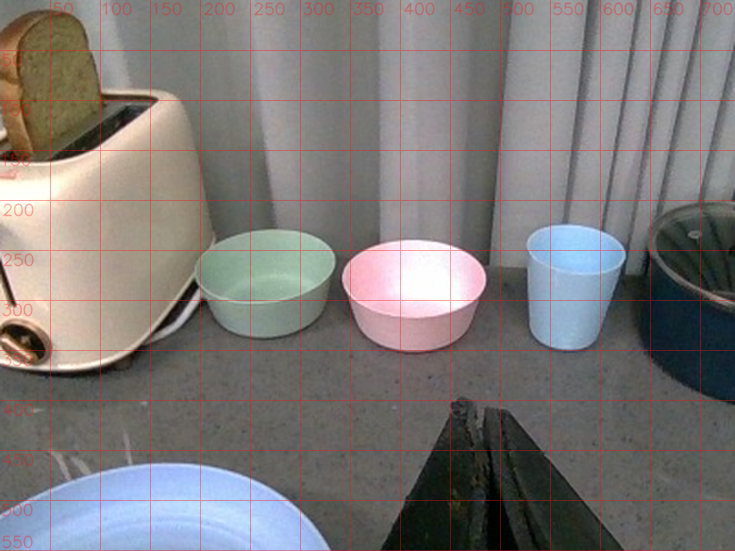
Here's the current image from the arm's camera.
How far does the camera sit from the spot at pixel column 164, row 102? Approx. 605 mm
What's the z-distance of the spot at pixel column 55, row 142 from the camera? Approx. 543 mm
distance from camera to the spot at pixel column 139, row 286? Approx. 551 mm
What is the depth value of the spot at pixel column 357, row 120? Approx. 637 mm
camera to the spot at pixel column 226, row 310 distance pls Approx. 570 mm
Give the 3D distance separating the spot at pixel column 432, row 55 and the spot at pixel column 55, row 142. Approx. 290 mm
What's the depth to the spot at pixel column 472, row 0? Approx. 549 mm
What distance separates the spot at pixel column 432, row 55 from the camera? Approx. 560 mm
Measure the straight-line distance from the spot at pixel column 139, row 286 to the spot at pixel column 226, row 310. Approx. 67 mm
